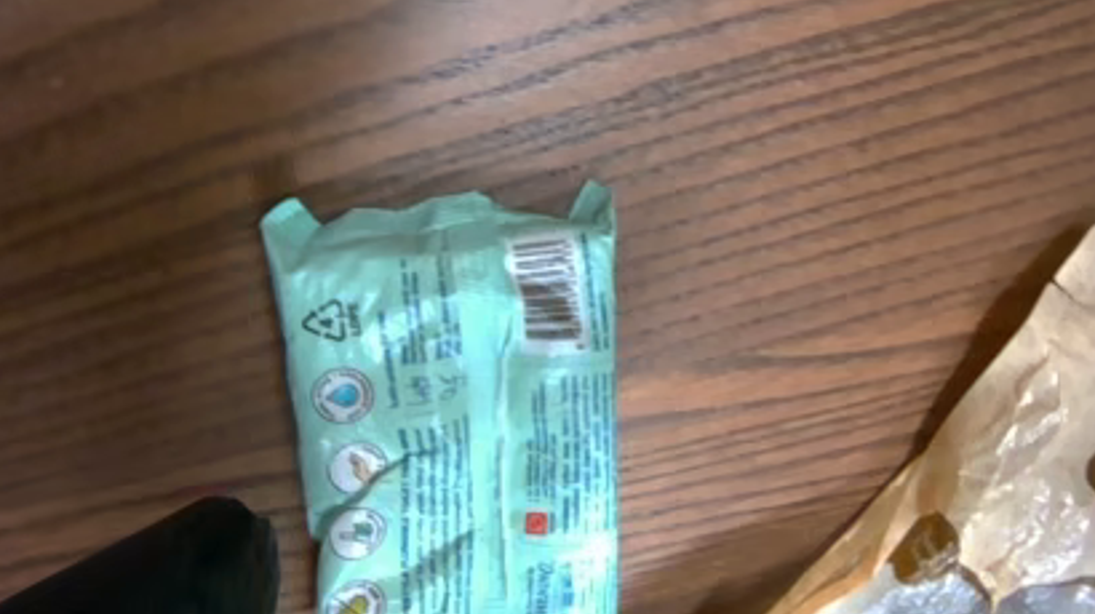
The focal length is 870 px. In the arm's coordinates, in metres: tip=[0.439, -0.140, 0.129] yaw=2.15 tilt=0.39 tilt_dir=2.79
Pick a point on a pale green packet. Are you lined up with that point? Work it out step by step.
Pale green packet: pixel (447, 302)
Where the gripper would land: (519, 283)
Error right in the picture ≈ -0.017 m
Error up in the picture ≈ -0.003 m
Picture right, in the arm's axes = (cos(yaw), sin(yaw)) = (cos(2.15), sin(2.15)) = (-0.547, 0.837)
Picture up, in the arm's axes = (-sin(yaw), cos(yaw)) = (-0.837, -0.547)
Move = error right · picture right + error up · picture up = -0.017 · (-0.547, 0.837) + (-0.003) · (-0.837, -0.547) = (0.012, -0.013) m
Goal = tip + move = (0.439, -0.140) + (0.012, -0.013) = (0.451, -0.153) m
Length of the move = √(0.012² + (-0.013)²) = 0.018 m
Lined up (within 0.02 m)? 0.018 < 0.02, so yes
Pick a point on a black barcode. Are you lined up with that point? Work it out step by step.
Black barcode: pixel (543, 254)
Where the gripper would land: (519, 283)
Error right in the picture ≈ 0.005 m
Error up in the picture ≈ 0.006 m
Picture right, in the arm's axes = (cos(yaw), sin(yaw)) = (cos(2.15), sin(2.15)) = (-0.547, 0.837)
Picture up, in the arm's axes = (-sin(yaw), cos(yaw)) = (-0.837, -0.547)
Move = error right · picture right + error up · picture up = 0.005 · (-0.547, 0.837) + 0.006 · (-0.837, -0.547) = (-0.008, 0.001) m
Goal = tip + move = (0.439, -0.140) + (-0.008, 0.001) = (0.431, -0.139) m
Length of the move = √((-0.008)² + 0.001²) = 0.008 m
Lined up (within 0.02 m)? 0.008 < 0.02, so yes
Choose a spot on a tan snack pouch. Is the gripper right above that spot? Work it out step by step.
Tan snack pouch: pixel (1088, 436)
Where the gripper would land: (519, 283)
Error right in the picture ≈ 0.164 m
Error up in the picture ≈ -0.058 m
Picture right, in the arm's axes = (cos(yaw), sin(yaw)) = (cos(2.15), sin(2.15)) = (-0.547, 0.837)
Picture up, in the arm's axes = (-sin(yaw), cos(yaw)) = (-0.837, -0.547)
Move = error right · picture right + error up · picture up = 0.164 · (-0.547, 0.837) + (-0.058) · (-0.837, -0.547) = (-0.041, 0.169) m
Goal = tip + move = (0.439, -0.140) + (-0.041, 0.169) = (0.398, 0.029) m
Length of the move = √((-0.041)² + 0.169²) = 0.174 m
Lined up (within 0.02 m)? 0.174 ≥ 0.02, so no
